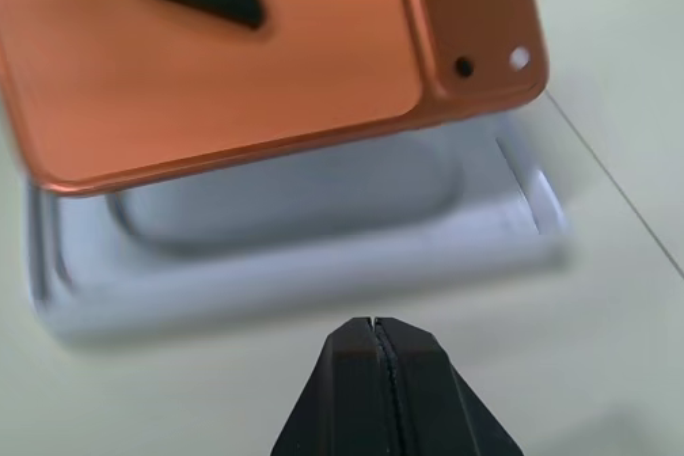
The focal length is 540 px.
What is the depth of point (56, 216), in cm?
19.5
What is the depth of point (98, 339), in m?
0.178
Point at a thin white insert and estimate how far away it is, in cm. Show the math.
Position in the image: (304, 247)
Edges: (28, 268), (553, 194)
Size in the image = sqrt((553 - 28)^2 + (268 - 194)^2) = 530 px
Actual size ≈ 21.1 cm
Distance from the camera = focal length * actual size / size in the image = 540 * 21.1 / 530 = 21.5 cm
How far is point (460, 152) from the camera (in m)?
0.237
